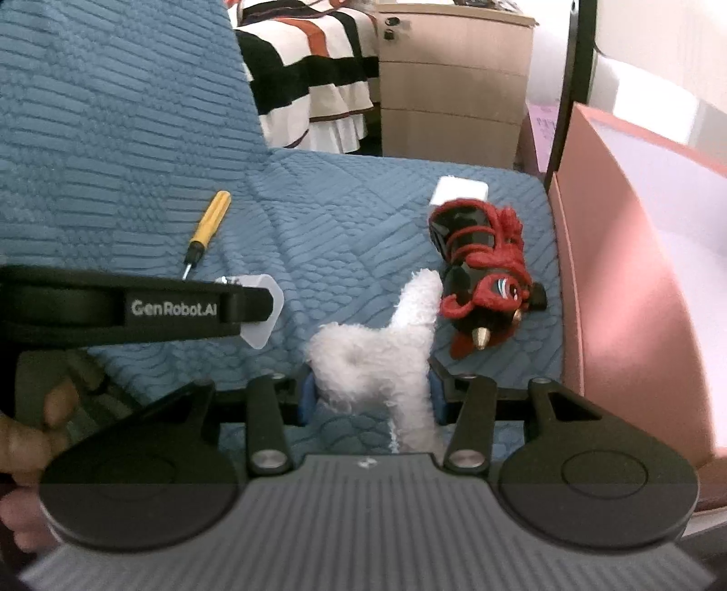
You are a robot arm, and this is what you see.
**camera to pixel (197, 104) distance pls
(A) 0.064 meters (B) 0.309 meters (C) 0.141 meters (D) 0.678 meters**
B

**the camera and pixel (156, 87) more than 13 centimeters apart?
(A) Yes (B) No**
A

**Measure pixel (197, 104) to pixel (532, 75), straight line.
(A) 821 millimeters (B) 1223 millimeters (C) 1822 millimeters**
B

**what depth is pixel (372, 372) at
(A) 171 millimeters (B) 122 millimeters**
B

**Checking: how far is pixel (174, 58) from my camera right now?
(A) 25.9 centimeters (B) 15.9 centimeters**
A

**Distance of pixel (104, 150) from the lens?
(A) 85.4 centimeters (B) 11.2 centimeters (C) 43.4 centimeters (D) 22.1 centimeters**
D

